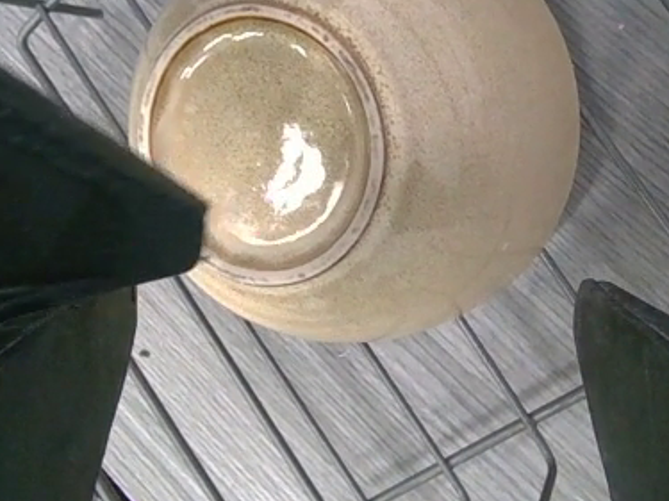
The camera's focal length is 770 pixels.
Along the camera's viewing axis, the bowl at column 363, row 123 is 14.8 cm out.
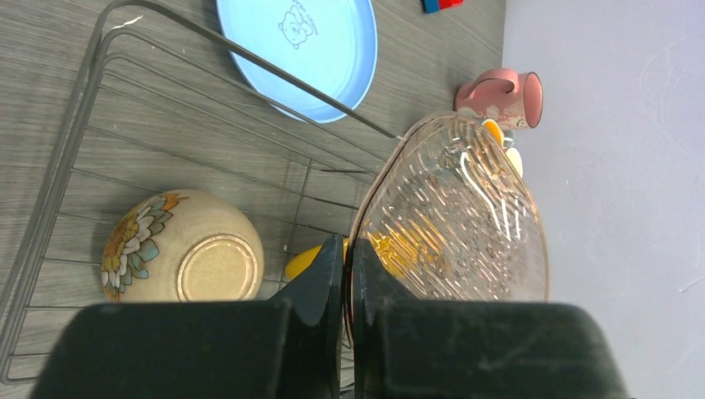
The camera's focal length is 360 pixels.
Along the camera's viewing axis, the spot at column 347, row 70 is 42.3 cm out.
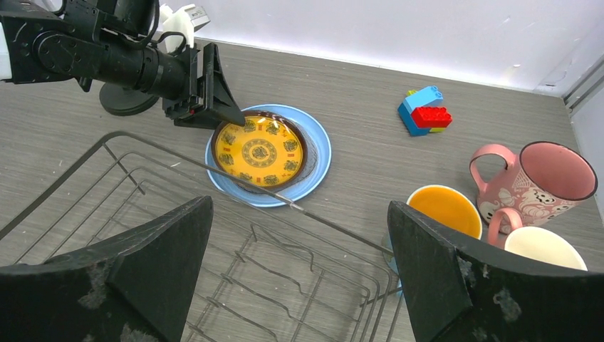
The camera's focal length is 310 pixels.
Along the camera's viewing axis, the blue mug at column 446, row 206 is 36.6 cm out.
